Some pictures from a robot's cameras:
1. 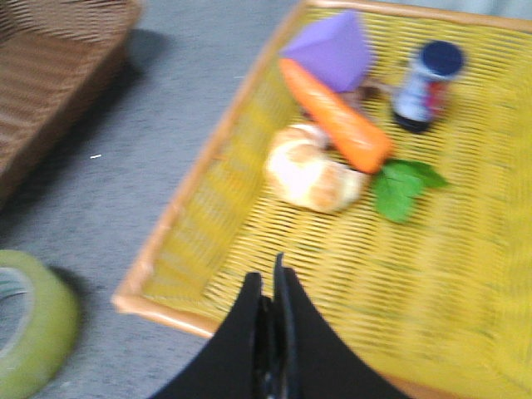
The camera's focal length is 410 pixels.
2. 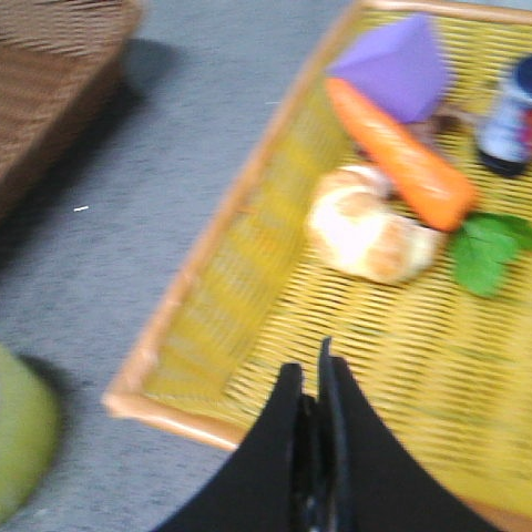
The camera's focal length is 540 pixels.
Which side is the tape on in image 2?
left
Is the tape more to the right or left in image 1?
left
